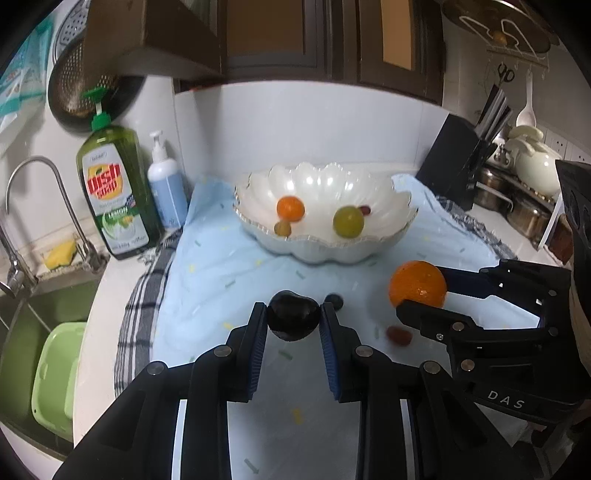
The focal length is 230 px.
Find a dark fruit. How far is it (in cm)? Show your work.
Location: (293, 319)
Edge pixels: (266, 308), (317, 326)
Apparent size = √((317 − 266)² + (326 − 308)²) = 54 px
Physical size ≈ 2.8 cm
Depth = focal length × physical size ÷ apparent size = 230 × 2.8 ÷ 54 = 11.9 cm
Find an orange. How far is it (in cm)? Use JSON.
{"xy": [417, 284], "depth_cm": 13.3}
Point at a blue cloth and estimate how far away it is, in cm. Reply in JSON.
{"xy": [206, 280], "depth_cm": 28.1}
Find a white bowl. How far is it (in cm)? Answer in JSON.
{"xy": [321, 251], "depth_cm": 25.3}
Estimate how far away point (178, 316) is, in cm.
23.3
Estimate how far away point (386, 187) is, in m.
0.387
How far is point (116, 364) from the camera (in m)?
0.173
